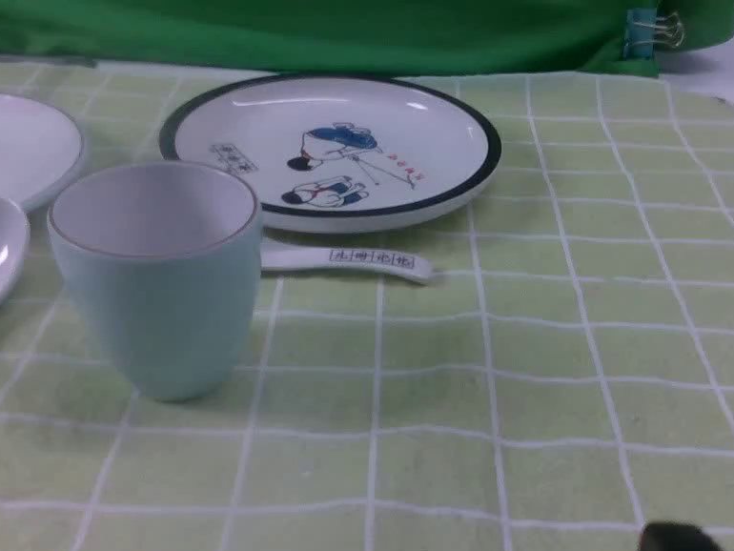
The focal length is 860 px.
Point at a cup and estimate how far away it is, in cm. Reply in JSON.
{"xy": [157, 277], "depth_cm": 28.4}
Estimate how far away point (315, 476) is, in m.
0.306
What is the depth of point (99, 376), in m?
0.345
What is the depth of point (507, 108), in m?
0.582
